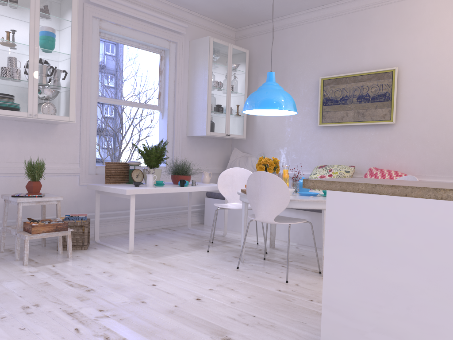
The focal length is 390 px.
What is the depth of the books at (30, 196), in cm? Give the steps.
Endpoints: (11, 195), (45, 195)
True size ≈ 30.2 cm
Size in the image = 45 - 11 = 34 px
Distance from the camera = focal length · true size / size in the image = 390 · 30.2 / 34 = 346.4 cm
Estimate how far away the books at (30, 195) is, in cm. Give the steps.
Endpoints: (11, 195), (45, 195)
True size ≈ 30.2 cm
Size in the image = 45 - 11 = 34 px
Distance from the camera = focal length · true size / size in the image = 390 · 30.2 / 34 = 346.4 cm
